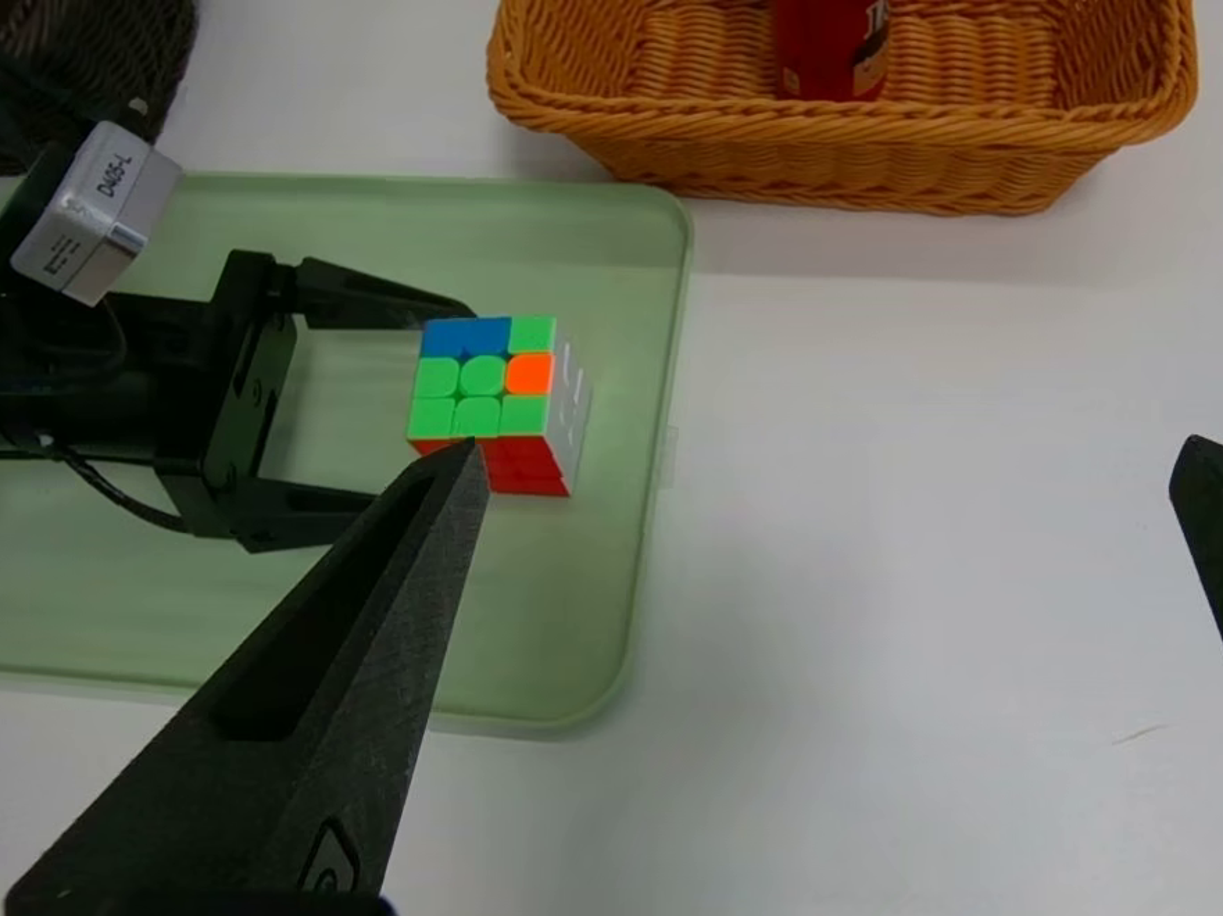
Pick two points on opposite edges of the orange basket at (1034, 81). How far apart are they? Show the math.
Physical size ≈ 28.2 cm
Edge pixels: (497, 107), (1190, 107)
Size in the image = 1190 - 497 = 693 px
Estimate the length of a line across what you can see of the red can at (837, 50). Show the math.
Physical size ≈ 5.2 cm
Edge pixels: (778, 50), (887, 50)
Size in the image = 887 - 778 = 109 px
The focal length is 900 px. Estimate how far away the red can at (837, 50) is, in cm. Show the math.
Distance from the camera = focal length · physical size / size in the image = 900 · 5.2 / 109 = 42.9 cm
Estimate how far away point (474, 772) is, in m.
0.353
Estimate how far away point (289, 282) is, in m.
0.361
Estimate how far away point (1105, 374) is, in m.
0.407
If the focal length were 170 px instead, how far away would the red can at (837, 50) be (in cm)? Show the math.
Distance from the camera = focal length · physical size / size in the image = 170 · 5.2 / 109 = 8.1 cm
